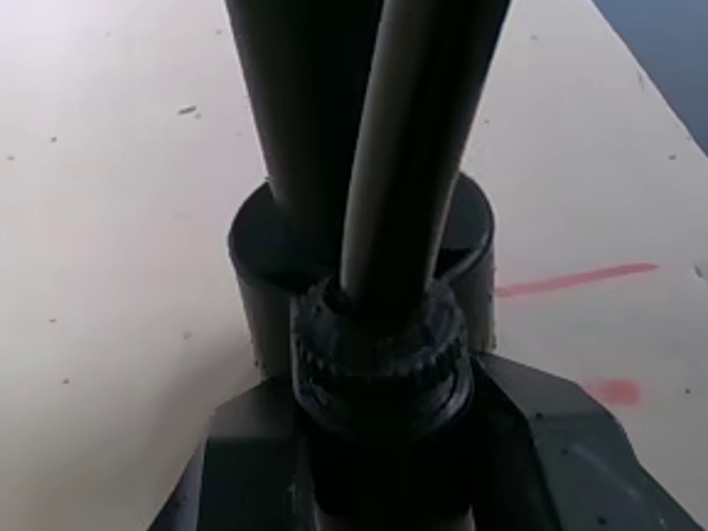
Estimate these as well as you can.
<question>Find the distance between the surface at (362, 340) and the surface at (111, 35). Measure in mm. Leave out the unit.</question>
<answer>127</answer>
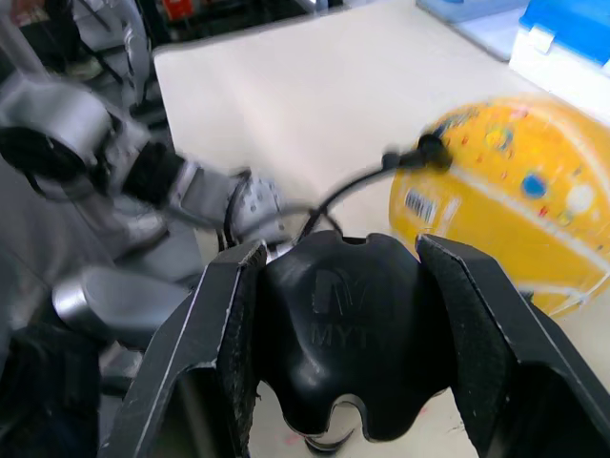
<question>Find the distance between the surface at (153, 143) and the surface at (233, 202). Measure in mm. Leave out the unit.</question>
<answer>88</answer>
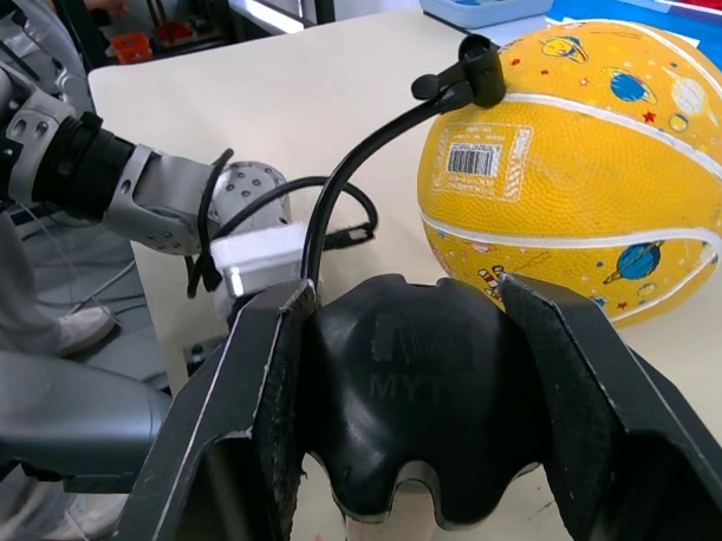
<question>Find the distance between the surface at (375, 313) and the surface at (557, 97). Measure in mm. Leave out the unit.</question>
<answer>164</answer>
